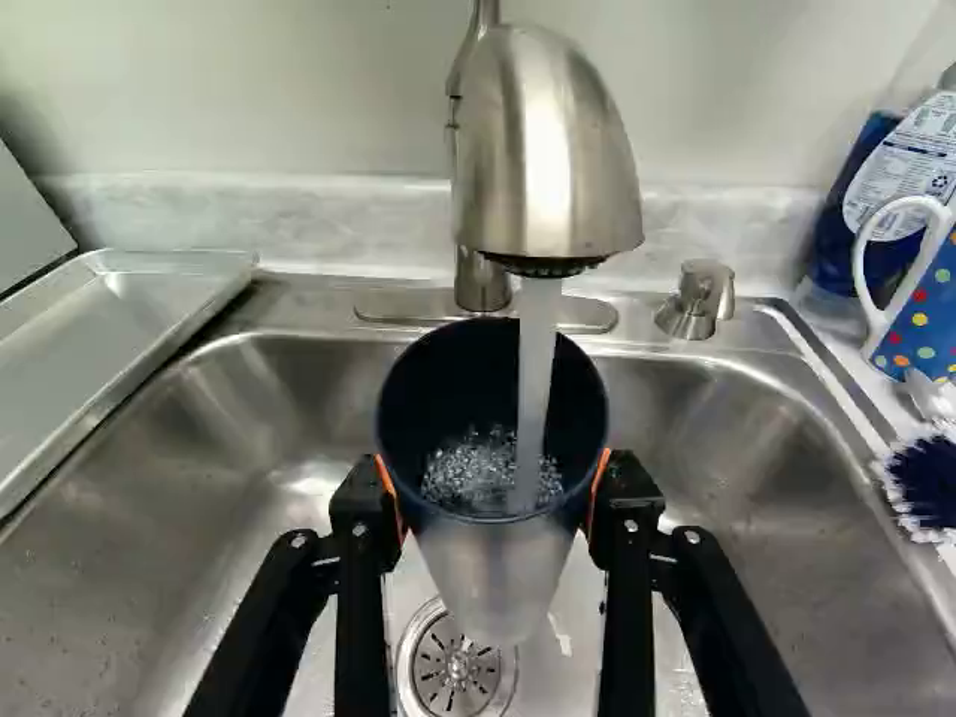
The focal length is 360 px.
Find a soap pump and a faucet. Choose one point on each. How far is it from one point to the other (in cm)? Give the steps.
Soap pump: at (696, 299), depth ≈ 30.9 cm
Faucet: at (544, 150), depth ≈ 8.6 cm
Offset in the image plane ≈ 16.5 cm
Depth offset = 30.9 - 8.6 = 22.3 cm
Straight-line distance = √(offset in the image plane² + depth offset²) = √(16.5² + 22.3²) = 27.7 cm
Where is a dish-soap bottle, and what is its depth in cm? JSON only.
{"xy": [873, 193], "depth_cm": 28.3}
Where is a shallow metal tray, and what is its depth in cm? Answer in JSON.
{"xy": [129, 336], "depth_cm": 33.4}
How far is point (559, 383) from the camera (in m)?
0.143
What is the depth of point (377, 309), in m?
0.356
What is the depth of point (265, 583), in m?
0.106
